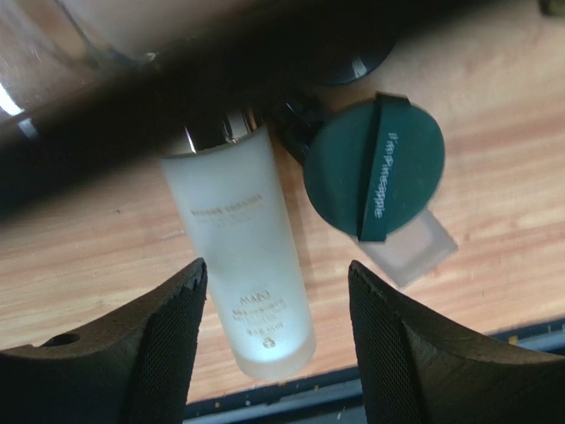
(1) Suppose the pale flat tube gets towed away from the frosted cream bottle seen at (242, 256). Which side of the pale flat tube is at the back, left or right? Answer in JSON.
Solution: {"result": "left"}
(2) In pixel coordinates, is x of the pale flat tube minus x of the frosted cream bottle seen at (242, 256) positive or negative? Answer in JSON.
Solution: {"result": "positive"}
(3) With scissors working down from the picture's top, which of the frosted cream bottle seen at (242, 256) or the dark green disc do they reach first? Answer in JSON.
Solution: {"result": "the dark green disc"}
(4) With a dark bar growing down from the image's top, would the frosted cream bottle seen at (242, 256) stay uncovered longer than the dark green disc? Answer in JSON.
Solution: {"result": "yes"}
